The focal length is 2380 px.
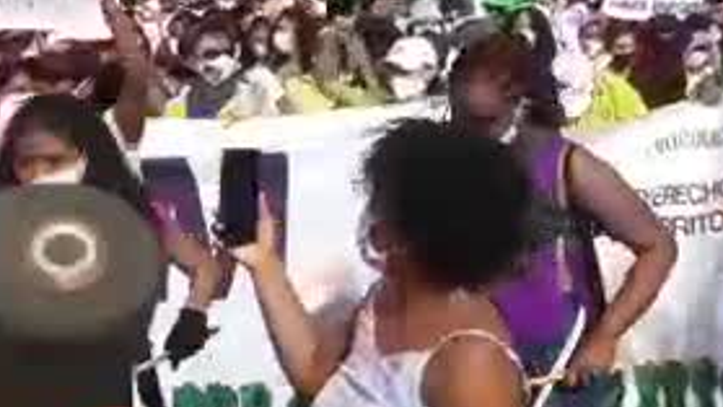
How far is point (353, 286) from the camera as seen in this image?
8031 mm

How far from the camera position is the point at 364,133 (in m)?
8.15

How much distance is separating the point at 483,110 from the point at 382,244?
6.46 ft

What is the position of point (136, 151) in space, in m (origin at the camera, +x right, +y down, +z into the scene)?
(-0.67, -0.16, 7.17)

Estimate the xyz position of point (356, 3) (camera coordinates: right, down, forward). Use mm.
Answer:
(-59, -2202, 26237)

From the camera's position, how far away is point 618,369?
7.96m

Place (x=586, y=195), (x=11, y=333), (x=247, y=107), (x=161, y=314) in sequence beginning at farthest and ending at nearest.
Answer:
(x=247, y=107)
(x=161, y=314)
(x=586, y=195)
(x=11, y=333)

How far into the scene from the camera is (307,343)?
3.90 metres

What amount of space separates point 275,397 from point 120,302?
468cm

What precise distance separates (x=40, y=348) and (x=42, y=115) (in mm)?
1592

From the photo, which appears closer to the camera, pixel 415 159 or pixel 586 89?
pixel 415 159

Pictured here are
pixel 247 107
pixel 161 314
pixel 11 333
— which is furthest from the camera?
pixel 247 107

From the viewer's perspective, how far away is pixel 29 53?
9.83 metres

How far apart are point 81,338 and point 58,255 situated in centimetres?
14

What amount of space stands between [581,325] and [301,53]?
26.0 ft

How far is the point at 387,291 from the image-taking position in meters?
3.67

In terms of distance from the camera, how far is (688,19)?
16337mm

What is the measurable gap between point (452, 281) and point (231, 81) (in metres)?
8.14

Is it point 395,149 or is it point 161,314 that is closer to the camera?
point 395,149

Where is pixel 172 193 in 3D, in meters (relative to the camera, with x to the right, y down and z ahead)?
(-0.63, -0.04, 7.99)

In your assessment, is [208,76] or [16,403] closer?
[16,403]

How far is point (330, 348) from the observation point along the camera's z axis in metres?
3.84

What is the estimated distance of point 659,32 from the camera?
15834mm
